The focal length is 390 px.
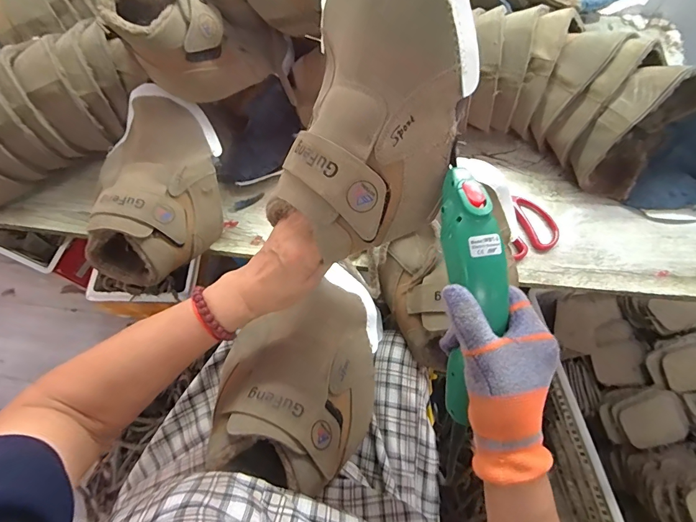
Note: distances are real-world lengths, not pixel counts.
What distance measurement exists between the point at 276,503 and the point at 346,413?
12.3 centimetres

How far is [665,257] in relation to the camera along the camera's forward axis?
0.566 metres

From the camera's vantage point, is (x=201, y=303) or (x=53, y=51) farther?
(x=53, y=51)

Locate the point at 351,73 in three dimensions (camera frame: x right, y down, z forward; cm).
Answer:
(0.3, -15.7, 32.5)

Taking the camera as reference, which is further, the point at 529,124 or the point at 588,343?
the point at 588,343

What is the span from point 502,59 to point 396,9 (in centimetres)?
34.5

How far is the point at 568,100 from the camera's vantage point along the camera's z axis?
555mm

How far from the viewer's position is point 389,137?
1.030 feet

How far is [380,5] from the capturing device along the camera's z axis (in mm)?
290

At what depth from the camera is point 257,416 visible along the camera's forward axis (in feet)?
1.175

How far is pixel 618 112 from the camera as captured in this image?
1.744 ft

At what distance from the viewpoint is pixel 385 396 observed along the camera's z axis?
52.0 cm

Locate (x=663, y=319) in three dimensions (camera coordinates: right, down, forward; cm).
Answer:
(71.4, 13.1, 87.5)

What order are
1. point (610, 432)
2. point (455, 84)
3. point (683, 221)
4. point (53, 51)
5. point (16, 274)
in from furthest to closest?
point (16, 274), point (610, 432), point (683, 221), point (53, 51), point (455, 84)

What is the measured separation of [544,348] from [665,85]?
0.455 m

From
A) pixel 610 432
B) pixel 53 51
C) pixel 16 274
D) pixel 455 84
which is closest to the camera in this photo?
pixel 455 84

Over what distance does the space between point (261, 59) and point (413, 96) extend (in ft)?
1.155

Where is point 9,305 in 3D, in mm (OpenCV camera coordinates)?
(-1036, 136, 1186)

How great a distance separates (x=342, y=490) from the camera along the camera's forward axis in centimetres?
40.1

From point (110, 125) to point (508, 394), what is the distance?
624 mm

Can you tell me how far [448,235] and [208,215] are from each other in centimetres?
35.6

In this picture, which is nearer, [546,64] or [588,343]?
[546,64]

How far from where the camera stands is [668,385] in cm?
84.7
